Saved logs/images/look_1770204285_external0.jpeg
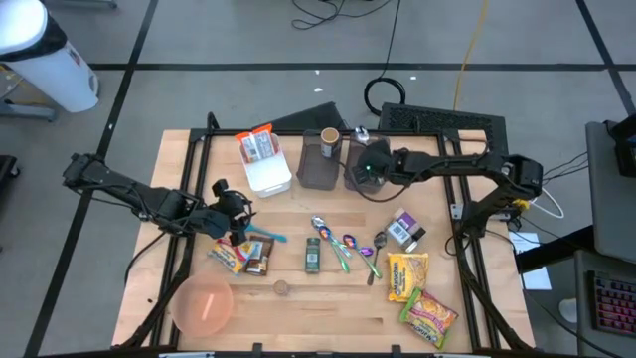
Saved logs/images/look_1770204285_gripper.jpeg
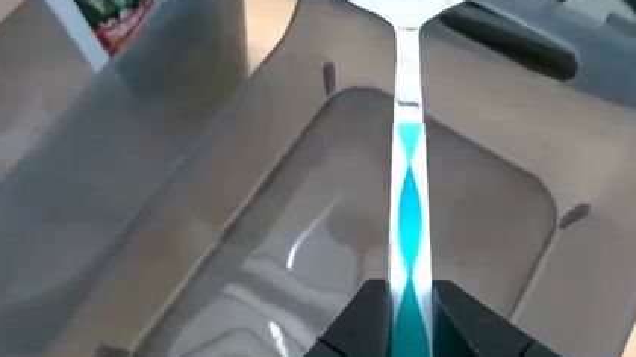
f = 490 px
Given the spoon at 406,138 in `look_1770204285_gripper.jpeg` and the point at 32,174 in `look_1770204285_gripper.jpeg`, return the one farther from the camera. point at 32,174 in `look_1770204285_gripper.jpeg`
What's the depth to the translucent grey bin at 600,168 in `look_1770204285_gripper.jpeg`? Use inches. 7.0
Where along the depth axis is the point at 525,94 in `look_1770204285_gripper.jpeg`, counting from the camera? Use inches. 7.5
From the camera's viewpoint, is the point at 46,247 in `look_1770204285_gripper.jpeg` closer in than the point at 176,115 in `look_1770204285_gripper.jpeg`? yes
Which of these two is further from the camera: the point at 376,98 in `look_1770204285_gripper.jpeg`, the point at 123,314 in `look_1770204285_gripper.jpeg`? point at 376,98 in `look_1770204285_gripper.jpeg`
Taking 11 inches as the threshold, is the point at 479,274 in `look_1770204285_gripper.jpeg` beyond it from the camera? no
